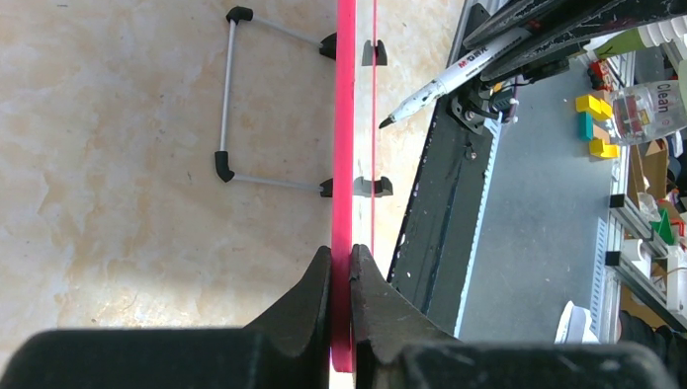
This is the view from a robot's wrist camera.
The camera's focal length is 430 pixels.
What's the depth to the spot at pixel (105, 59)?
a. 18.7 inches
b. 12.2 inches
b
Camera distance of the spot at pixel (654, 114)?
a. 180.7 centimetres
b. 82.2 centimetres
b
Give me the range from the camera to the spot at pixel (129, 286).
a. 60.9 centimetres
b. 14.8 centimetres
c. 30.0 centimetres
c
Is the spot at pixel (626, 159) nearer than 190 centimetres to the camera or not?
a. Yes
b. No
a
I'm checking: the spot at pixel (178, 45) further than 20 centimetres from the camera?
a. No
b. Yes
b
